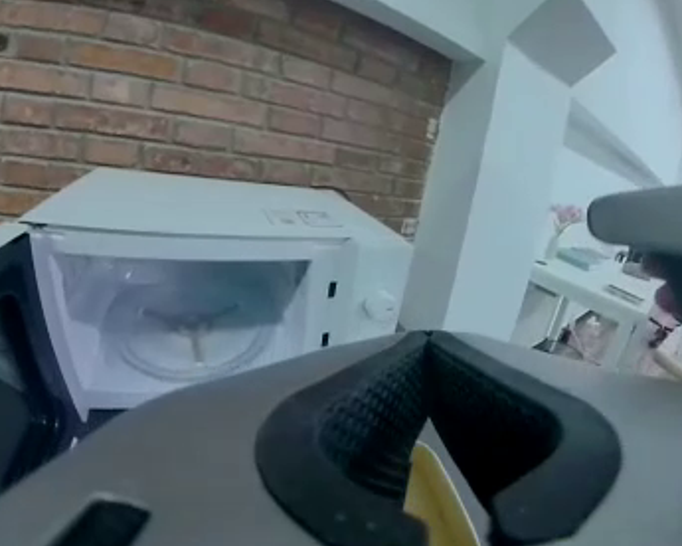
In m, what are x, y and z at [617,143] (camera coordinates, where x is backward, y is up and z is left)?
(-1.134, 0.685, -1.601)

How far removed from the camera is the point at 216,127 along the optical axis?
0.558 metres

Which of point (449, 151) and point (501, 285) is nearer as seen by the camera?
point (449, 151)

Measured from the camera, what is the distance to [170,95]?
0.497 metres

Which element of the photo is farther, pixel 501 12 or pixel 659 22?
pixel 659 22

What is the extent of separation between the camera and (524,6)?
42.0 cm

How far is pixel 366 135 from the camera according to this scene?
68.6 cm

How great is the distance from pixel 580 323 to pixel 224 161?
2360mm

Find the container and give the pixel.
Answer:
(445, 523)

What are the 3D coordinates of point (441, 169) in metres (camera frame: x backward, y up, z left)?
(-0.759, 0.285, -0.275)

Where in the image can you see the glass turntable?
(190, 325)

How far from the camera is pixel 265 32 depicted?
0.494 meters

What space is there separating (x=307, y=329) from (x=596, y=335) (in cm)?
223.6

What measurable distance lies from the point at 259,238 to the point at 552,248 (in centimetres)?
137.2

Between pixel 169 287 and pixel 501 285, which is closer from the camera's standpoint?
pixel 169 287

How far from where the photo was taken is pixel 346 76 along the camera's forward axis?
0.596 meters

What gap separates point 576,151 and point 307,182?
1.422 m

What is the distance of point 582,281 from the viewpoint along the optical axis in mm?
968

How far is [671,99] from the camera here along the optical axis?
4.543ft
